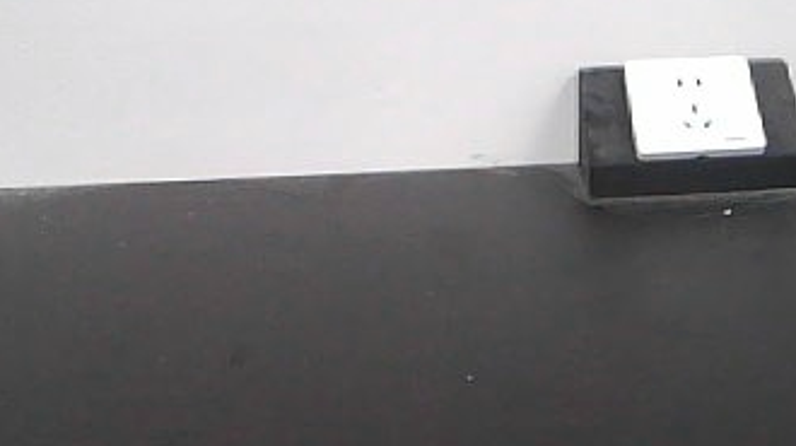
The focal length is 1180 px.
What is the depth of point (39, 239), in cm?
70.7
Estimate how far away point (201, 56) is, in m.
0.825
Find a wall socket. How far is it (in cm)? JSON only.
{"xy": [695, 107], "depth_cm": 80.9}
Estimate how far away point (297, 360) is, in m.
0.549
